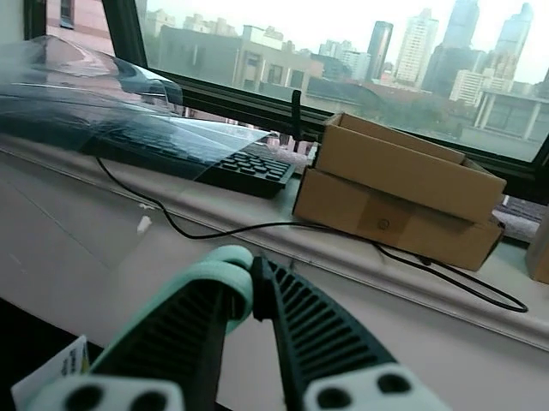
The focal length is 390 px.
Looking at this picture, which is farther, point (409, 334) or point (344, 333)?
point (409, 334)

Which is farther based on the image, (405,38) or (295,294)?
(405,38)

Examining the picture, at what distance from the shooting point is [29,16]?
56.4cm

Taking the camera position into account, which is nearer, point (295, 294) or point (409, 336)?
point (295, 294)

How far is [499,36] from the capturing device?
0.542m

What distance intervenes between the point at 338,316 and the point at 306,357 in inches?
0.68

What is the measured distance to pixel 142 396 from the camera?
72 mm

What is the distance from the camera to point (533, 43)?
536mm

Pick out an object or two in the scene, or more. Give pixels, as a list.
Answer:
- paper tag [54,373]

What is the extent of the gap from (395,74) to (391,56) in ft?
0.087

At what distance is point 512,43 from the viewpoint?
0.541m

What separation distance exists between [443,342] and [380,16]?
1.489 feet

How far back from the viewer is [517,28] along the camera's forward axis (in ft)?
1.753

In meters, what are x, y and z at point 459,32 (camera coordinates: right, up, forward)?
(0.263, 0.239, 0.552)

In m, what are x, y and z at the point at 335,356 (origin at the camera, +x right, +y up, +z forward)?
(0.014, -0.035, 0.087)

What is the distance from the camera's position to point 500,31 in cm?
54.0

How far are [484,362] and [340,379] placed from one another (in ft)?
1.073

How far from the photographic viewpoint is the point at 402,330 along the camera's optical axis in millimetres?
351
